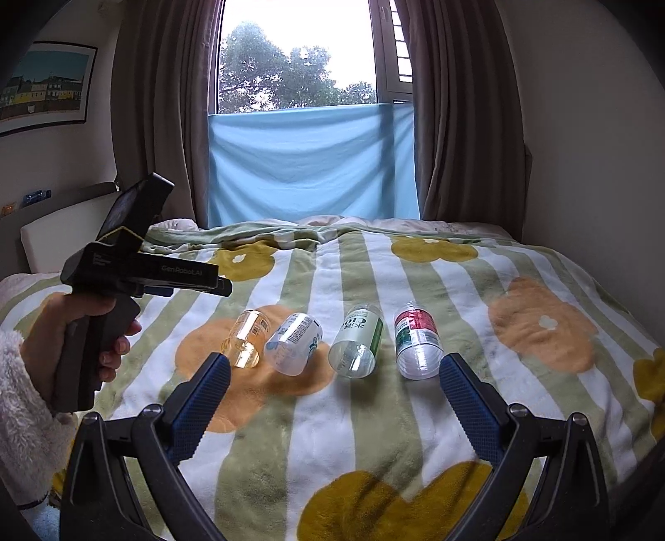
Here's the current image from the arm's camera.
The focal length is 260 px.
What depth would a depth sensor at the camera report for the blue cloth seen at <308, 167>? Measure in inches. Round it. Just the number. 43
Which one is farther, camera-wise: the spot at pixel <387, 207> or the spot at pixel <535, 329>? spot at pixel <387, 207>
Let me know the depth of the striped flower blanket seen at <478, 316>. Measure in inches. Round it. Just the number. 15
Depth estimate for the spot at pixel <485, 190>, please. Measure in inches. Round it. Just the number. 38
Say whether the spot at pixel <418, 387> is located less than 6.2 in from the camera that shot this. no
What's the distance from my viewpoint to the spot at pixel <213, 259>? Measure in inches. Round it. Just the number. 26
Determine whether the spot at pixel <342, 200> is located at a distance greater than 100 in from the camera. no
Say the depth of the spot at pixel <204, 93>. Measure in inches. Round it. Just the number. 32
